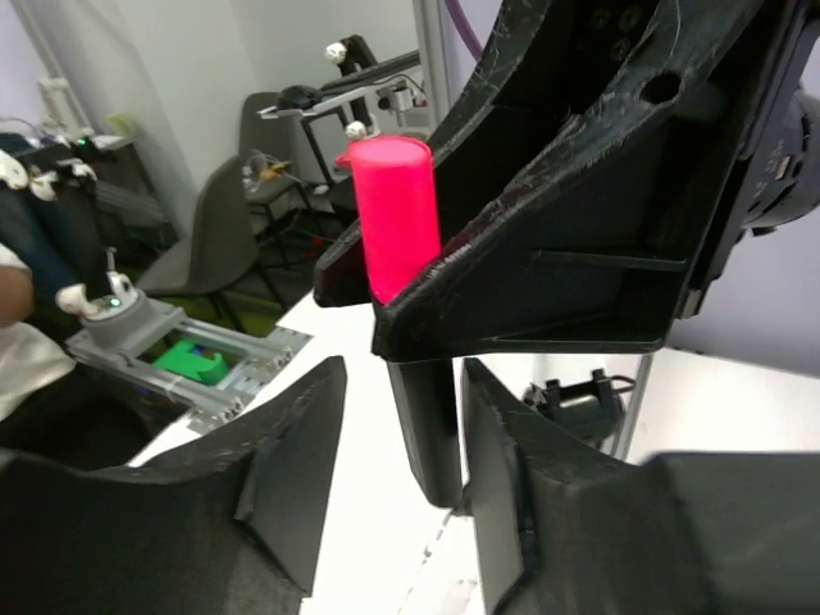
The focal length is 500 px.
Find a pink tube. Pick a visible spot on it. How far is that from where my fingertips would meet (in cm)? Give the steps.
Where the fingertips would meet: at (401, 368), depth ≈ 14.9 cm
Pink tube: at (393, 185), depth ≈ 10.1 cm
Forward = object depth - fingertip depth = 10.1 - 14.9 = -4.8 cm
Right of the fingertips ≈ 0.0 cm
Down from the fingertips ≈ -4.3 cm
Straight-line distance = √(forward² + right² + down²) = √((-4.8)² + 0.0² + (-4.3)²) = 6.4 cm
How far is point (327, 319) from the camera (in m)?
0.897
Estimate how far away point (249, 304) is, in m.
2.430
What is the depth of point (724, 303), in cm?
68.8
